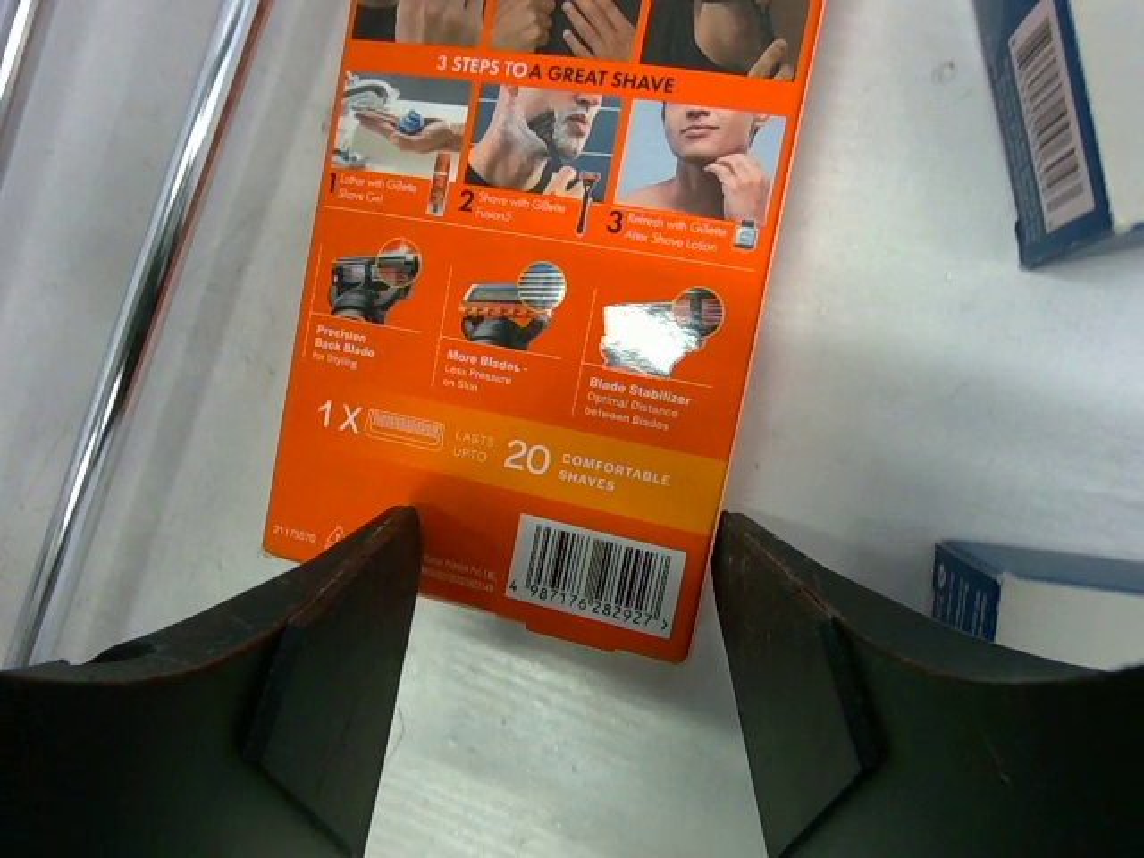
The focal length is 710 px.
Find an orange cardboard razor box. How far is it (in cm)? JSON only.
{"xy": [555, 186], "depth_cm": 13.8}
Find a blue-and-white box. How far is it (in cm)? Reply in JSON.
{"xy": [1062, 58], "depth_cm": 11.8}
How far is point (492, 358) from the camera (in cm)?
14.1
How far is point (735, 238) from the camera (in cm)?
13.1
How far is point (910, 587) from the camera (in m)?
0.152
